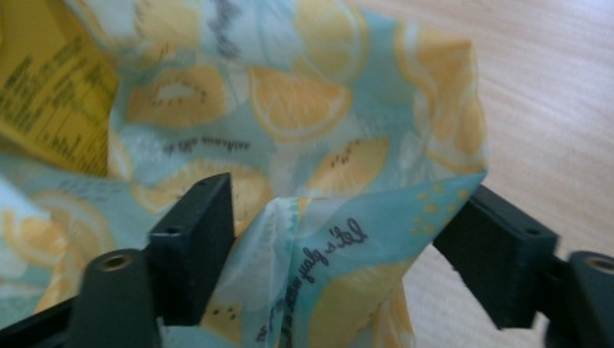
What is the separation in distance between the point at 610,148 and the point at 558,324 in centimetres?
16.9

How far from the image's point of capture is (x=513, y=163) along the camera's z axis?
0.17m

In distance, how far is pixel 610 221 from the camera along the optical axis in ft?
0.51

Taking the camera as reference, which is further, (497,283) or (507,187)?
(507,187)

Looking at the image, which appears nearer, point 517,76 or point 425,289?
point 425,289

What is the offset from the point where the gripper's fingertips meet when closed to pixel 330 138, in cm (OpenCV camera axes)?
(0.4, -2.6, 4.4)

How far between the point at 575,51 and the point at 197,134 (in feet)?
0.80

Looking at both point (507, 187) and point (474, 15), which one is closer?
point (507, 187)

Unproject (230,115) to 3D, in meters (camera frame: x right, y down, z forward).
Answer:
(-0.037, -0.030, 0.156)

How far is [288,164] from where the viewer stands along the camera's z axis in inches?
6.30

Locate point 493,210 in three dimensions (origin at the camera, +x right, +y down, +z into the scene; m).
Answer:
(0.043, 0.008, 0.072)

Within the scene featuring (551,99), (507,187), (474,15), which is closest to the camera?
(507,187)

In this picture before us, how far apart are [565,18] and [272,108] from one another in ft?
0.72

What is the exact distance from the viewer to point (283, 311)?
3.57 inches

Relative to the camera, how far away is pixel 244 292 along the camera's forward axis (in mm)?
87

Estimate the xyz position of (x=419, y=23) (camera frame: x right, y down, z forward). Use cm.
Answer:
(7.7, -10.3, 21.3)

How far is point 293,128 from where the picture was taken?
0.16m

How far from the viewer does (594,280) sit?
0.06 m

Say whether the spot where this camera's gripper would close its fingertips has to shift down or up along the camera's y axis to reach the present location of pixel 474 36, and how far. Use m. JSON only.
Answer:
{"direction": "up", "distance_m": 0.100}

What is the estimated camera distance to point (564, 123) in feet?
0.59

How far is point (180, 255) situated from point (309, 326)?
4.4 cm

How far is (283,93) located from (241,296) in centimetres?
9.9

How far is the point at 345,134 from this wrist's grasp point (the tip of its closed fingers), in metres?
0.05

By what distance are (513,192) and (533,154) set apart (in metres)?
0.03

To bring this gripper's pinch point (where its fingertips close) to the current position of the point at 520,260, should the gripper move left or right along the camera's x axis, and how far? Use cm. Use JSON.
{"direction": "right", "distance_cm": 3.5}

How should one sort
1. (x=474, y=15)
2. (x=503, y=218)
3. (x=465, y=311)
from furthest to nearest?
(x=474, y=15) > (x=465, y=311) > (x=503, y=218)

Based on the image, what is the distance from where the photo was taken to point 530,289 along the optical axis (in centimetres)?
6.6
